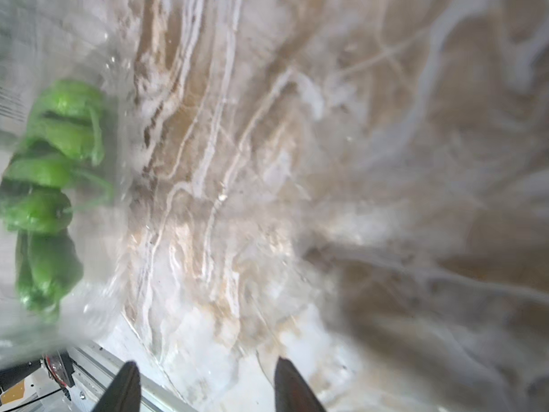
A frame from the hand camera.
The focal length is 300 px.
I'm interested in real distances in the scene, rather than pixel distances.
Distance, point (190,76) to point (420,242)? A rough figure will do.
roughly 9 cm
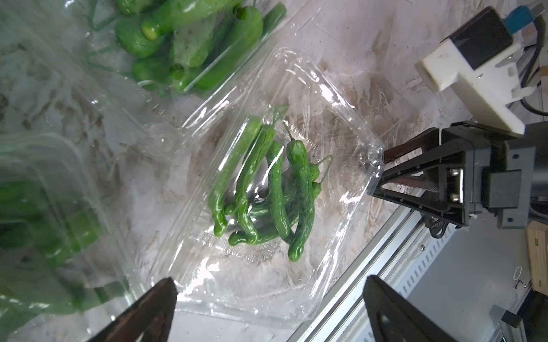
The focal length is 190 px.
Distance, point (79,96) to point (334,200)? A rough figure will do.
roughly 25 cm
